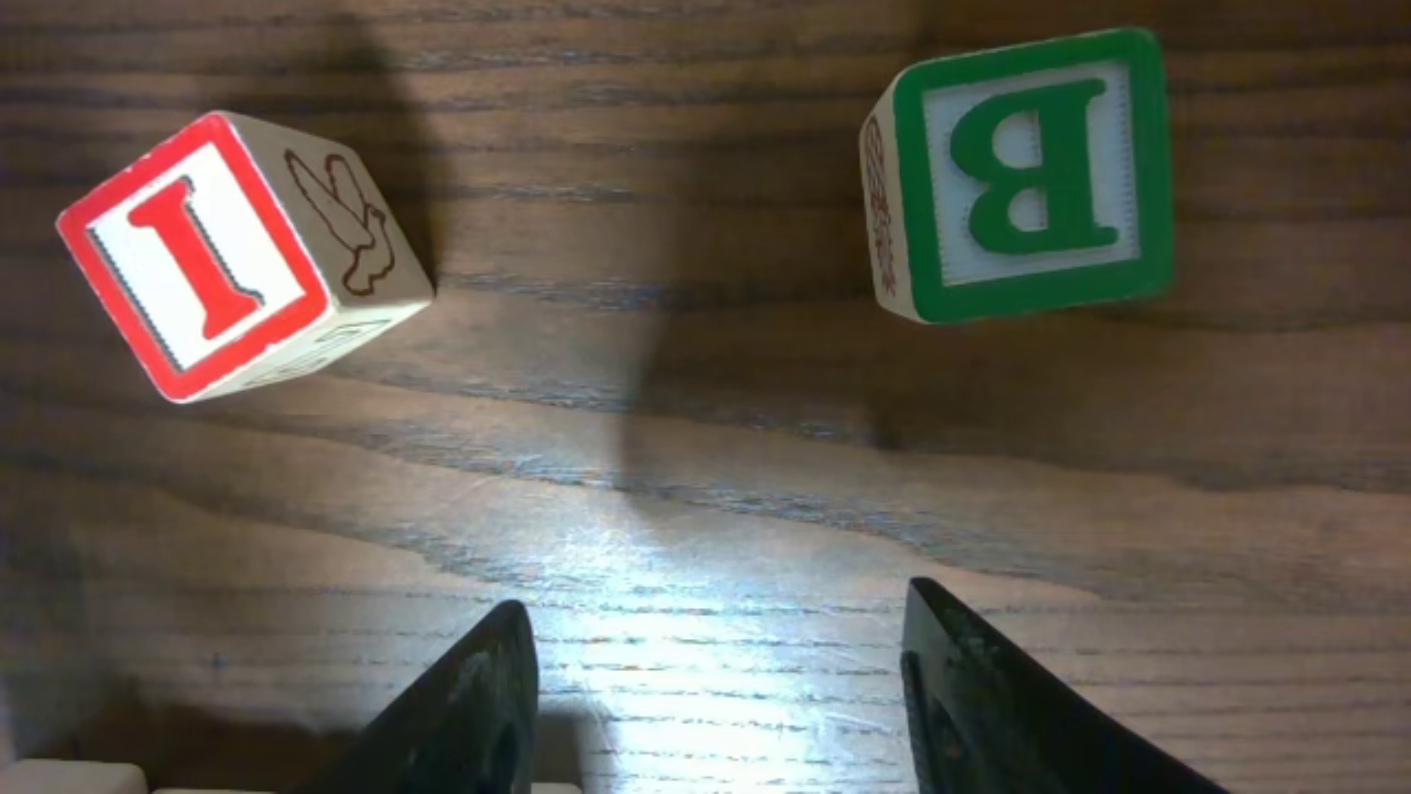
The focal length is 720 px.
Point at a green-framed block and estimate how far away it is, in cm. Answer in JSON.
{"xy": [1017, 133], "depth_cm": 8.3}
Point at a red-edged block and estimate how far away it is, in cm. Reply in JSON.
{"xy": [237, 241], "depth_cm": 9.3}
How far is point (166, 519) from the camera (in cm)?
13.5
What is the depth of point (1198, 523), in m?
0.118
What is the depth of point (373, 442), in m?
0.128
